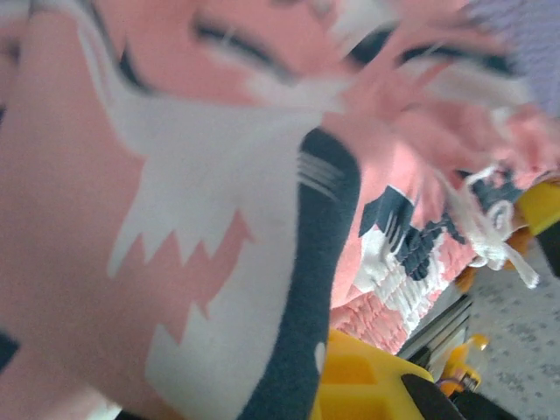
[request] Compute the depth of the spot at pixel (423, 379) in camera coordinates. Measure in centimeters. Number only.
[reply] 6.0
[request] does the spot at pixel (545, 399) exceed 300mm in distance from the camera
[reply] Yes.
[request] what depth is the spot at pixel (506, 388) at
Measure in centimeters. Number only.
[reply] 69.6
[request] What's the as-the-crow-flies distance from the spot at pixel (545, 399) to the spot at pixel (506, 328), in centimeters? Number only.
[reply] 13.7
